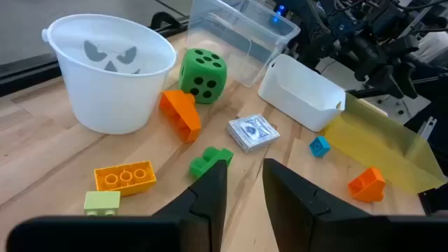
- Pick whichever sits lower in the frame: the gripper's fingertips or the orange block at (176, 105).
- The gripper's fingertips
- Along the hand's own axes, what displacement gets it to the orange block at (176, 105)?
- Left by 93 mm, then down by 38 mm, then forward by 269 mm
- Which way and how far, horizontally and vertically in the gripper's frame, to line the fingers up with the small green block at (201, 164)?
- Left by 45 mm, then down by 101 mm
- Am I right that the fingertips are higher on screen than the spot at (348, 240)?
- Yes
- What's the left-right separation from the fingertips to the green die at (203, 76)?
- Left by 52 mm
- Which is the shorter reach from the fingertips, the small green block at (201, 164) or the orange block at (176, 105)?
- The small green block
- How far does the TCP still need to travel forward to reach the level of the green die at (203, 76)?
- About 320 mm
